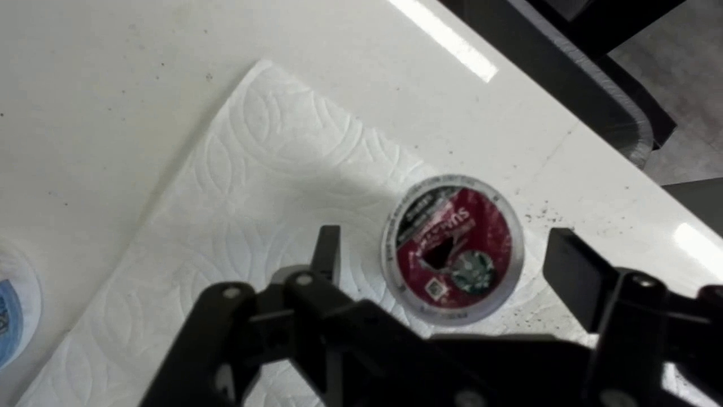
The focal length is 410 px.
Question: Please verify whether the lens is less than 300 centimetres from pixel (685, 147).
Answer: Yes

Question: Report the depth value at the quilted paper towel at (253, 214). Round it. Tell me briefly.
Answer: The quilted paper towel at (253, 214) lies at roughly 18 centimetres from the camera.

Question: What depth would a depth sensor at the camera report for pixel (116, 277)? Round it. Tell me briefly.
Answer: The camera sees pixel (116, 277) at a depth of 18 centimetres.

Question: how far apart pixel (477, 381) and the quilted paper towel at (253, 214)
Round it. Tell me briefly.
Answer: Pixel (477, 381) and the quilted paper towel at (253, 214) are 13 centimetres apart.

